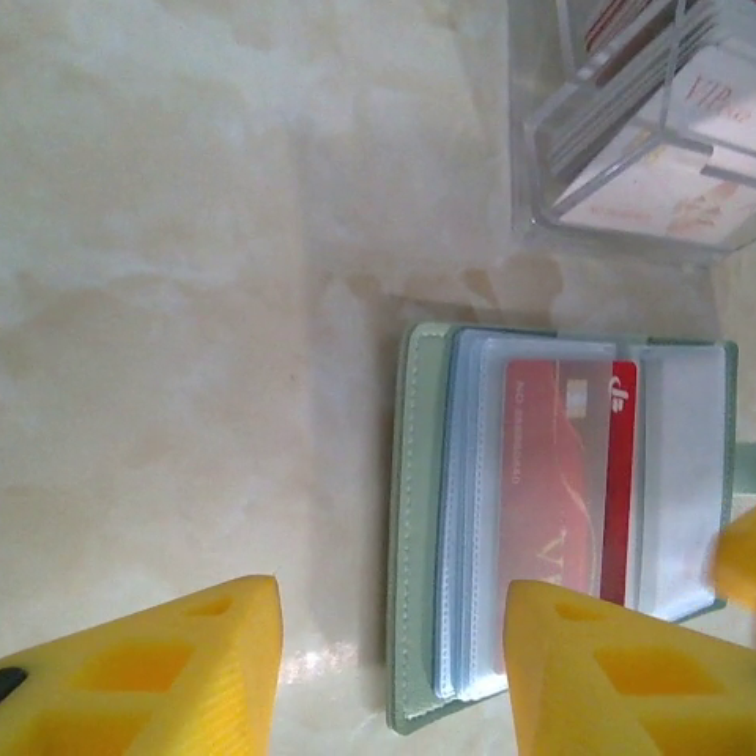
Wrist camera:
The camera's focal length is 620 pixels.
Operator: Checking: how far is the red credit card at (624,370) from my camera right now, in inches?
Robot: approximately 7.4 inches
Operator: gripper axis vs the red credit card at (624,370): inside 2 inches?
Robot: no
